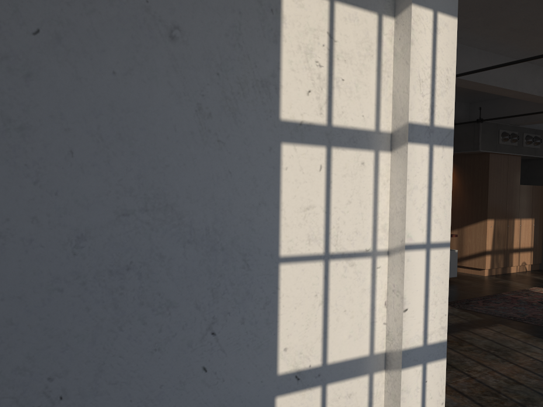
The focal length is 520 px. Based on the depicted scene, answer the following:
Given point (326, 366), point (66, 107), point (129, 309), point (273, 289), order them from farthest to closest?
point (326, 366) → point (273, 289) → point (129, 309) → point (66, 107)

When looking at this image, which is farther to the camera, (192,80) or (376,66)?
(376,66)

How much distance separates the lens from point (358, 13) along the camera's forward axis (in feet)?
9.61

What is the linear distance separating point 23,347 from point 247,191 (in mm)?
1184

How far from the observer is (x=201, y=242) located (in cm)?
244

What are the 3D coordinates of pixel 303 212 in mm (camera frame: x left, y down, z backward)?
(-173, 47, -2754)

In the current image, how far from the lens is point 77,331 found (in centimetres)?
215

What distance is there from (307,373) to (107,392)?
1.07 metres

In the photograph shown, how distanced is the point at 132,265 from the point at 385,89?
1.77 m

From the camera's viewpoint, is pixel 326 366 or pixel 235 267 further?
pixel 326 366

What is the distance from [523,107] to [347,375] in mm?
10049

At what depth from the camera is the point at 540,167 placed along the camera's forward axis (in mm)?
12458

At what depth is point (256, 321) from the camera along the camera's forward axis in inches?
103

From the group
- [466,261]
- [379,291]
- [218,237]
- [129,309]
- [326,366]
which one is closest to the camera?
[129,309]

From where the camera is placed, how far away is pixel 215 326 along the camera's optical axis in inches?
97.8

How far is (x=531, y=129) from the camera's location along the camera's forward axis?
11804 mm

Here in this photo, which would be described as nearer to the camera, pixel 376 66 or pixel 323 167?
pixel 323 167

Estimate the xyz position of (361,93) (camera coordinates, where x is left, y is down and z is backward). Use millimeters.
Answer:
(-509, -626, -2951)

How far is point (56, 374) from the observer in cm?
211

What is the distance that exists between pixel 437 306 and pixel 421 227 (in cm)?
52

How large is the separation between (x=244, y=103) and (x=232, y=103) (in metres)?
0.07

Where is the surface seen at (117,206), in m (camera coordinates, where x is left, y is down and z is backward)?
(0.66, 0.01, -2.23)

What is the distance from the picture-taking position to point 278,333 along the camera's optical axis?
2.68m
